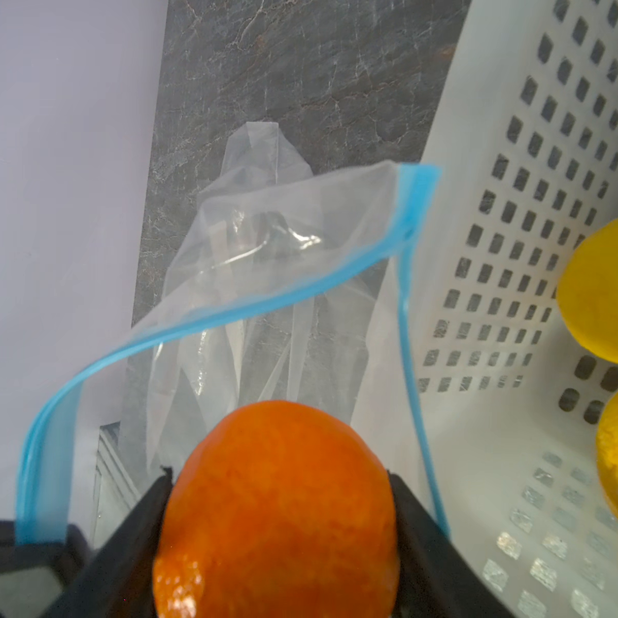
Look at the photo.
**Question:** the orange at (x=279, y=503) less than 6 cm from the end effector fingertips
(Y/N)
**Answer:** Y.

